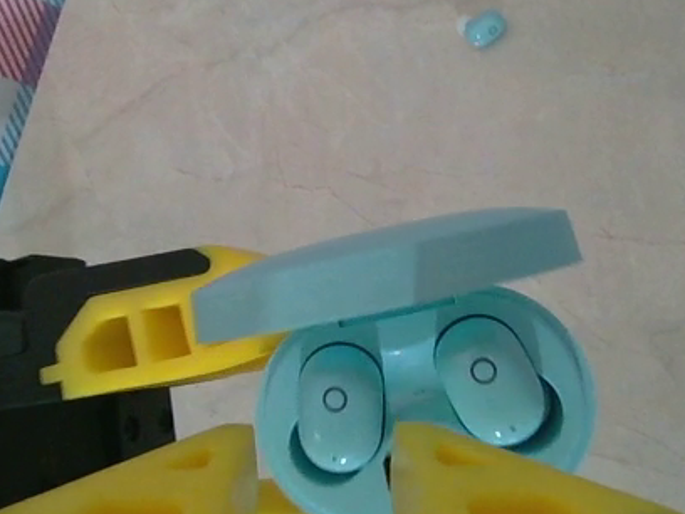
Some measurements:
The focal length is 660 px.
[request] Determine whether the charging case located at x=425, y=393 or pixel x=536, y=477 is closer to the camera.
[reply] Pixel x=536, y=477
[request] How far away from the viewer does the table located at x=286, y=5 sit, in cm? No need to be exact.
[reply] About 44 centimetres
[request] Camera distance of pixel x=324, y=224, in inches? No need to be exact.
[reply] About 16 inches
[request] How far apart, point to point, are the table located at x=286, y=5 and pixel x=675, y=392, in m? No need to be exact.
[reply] About 0.33 metres
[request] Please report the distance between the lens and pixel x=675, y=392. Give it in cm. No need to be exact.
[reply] About 30 centimetres
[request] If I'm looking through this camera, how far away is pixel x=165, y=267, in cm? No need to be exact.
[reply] About 13 centimetres
